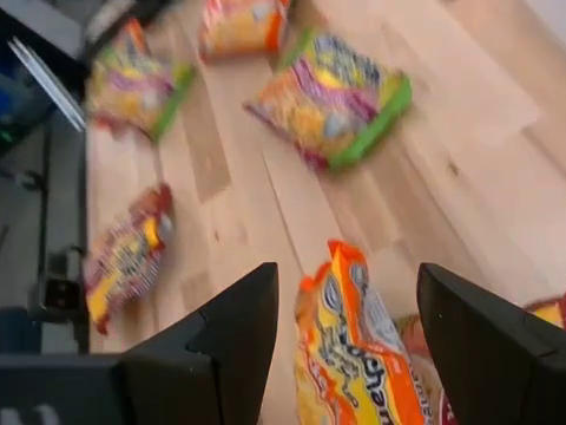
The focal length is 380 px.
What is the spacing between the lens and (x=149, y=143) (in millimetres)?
527

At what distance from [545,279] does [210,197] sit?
1.047 ft

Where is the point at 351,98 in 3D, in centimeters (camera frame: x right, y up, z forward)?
(6.0, 9.9, 32.8)

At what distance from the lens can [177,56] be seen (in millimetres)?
572

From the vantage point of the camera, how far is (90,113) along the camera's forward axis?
64.6 centimetres

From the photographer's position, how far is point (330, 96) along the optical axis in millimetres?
339

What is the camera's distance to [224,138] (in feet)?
1.46

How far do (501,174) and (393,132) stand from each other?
0.10 meters

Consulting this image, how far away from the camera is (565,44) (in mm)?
271

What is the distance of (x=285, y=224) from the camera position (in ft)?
1.17

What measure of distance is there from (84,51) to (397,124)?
0.64 m

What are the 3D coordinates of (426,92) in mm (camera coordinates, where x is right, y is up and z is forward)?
(125, 105, 323)

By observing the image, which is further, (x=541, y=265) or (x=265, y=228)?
(x=265, y=228)

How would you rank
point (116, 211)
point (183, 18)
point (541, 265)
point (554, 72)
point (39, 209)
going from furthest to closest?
point (39, 209)
point (183, 18)
point (116, 211)
point (554, 72)
point (541, 265)

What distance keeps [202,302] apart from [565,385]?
35.3 centimetres

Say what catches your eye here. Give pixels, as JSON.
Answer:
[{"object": "orange packet", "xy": [353, 347]}]

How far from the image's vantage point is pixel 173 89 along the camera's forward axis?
54.1 cm

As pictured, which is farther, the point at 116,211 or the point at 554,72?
the point at 116,211
